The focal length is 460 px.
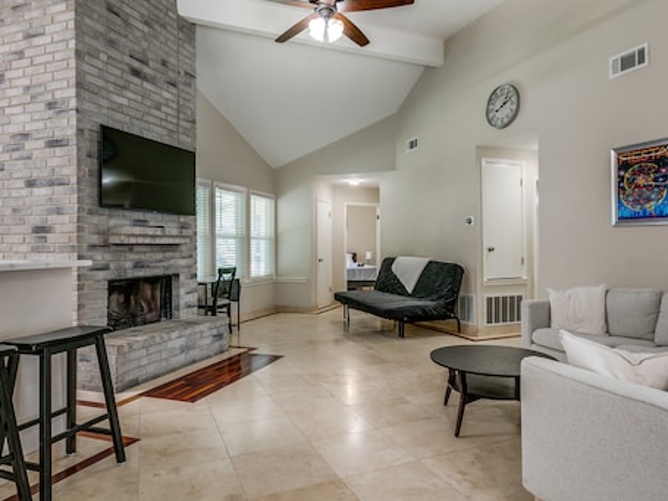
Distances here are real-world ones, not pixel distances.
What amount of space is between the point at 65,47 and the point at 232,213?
11.2 ft

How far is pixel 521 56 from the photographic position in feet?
15.9

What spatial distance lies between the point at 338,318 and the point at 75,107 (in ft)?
15.8

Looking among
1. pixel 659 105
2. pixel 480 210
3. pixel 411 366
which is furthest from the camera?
pixel 480 210

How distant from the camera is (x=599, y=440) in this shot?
5.02 feet

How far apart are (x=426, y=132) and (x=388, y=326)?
111 inches

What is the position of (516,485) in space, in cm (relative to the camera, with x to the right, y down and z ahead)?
(89, 115, 223)

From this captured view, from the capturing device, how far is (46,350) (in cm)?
218

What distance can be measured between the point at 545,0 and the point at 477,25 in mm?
1039

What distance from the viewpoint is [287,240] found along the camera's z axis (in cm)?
807

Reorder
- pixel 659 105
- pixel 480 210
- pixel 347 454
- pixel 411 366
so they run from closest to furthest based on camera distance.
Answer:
pixel 347 454, pixel 659 105, pixel 411 366, pixel 480 210

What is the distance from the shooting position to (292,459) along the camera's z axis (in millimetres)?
2526

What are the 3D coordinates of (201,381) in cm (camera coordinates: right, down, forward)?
(-114, 113, 397)

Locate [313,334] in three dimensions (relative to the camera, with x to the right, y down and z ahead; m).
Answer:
(-0.27, 1.10, 6.04)

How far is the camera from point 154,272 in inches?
174

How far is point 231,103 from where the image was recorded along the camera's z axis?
6.48 meters

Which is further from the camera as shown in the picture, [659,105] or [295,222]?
[295,222]

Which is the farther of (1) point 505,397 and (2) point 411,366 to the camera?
(2) point 411,366

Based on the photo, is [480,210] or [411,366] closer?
[411,366]

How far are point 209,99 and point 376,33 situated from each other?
243 centimetres

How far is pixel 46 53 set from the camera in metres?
3.79

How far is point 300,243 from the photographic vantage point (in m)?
7.97

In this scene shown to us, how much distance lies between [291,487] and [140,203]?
3.00 metres
